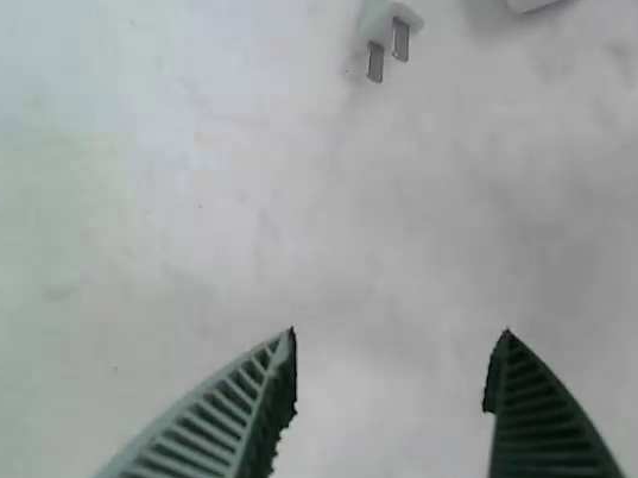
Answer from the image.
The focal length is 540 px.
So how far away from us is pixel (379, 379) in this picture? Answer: Approx. 0.172 m
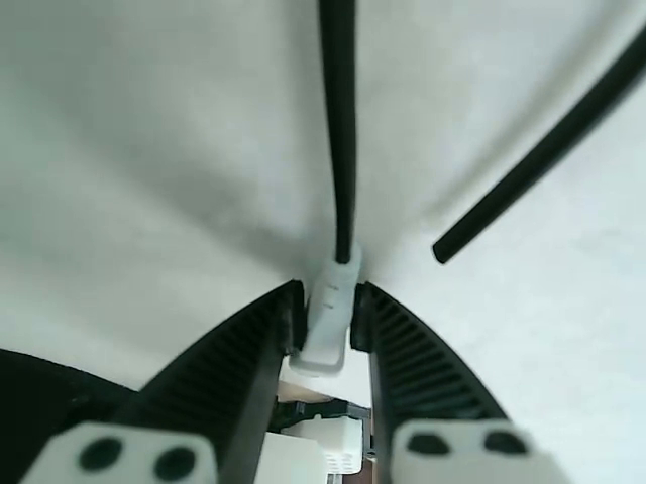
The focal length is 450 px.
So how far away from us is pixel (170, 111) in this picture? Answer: Approx. 0.083 m
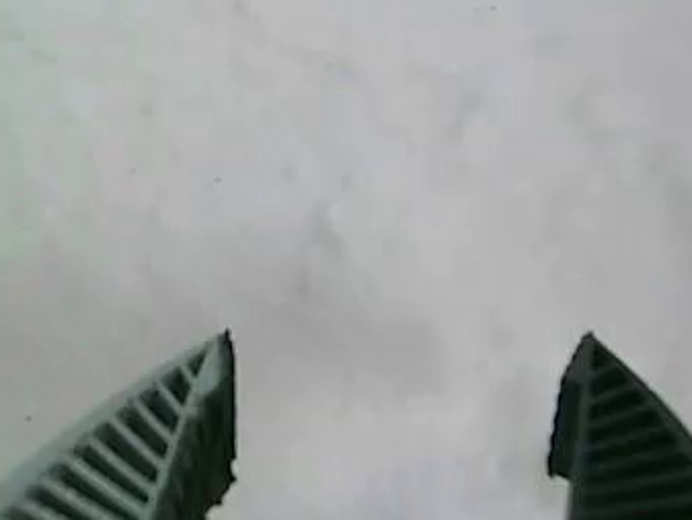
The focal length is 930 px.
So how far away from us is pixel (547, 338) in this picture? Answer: Approx. 0.185 m
